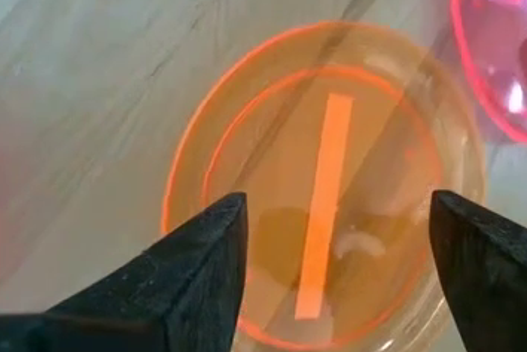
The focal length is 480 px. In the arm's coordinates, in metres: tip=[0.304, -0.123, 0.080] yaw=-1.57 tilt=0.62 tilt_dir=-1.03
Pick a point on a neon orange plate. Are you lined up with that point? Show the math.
Neon orange plate: at (332, 130)
Going straight down, the gripper lands at: (212, 178)
Gap right in the image ~ 0.054 m
Gap up in the image ~ 0.017 m
Image right, in the arm's axes = (cos(yaw), sin(yaw)) = (cos(-1.57), sin(-1.57)) = (0.001, -1.000)
Image up, in the arm's axes = (-sin(yaw), cos(yaw)) = (1.000, 0.001)
Move = gap right * image right + gap up * image up = 0.054 * (0.001, -1.000) + 0.017 * (1.000, 0.001) = (0.017, -0.054) m
Target = tip + move = (0.304, -0.123) + (0.017, -0.054) = (0.321, -0.177) m
Length of the move = sqrt(0.017**2 + (-0.054)**2) = 0.057 m
Lined up (within 0.02 m)? 0.057 >= 0.02, so no
